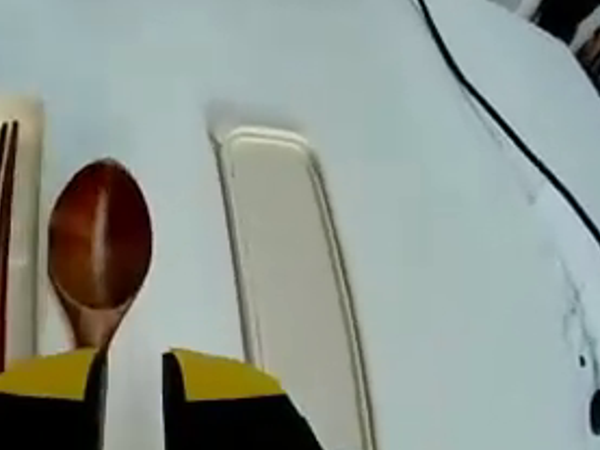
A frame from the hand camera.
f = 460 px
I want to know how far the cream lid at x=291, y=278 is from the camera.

In camera coordinates, the cream lid at x=291, y=278 has a depth of 8.0 inches.

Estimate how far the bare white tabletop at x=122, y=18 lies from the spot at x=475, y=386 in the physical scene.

Going straight from the spot at x=475, y=386 to the bare white tabletop at x=122, y=18 covers 11.5 inches.

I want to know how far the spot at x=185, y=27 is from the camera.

The estimated depth of the spot at x=185, y=27 from the camera is 9.8 inches.

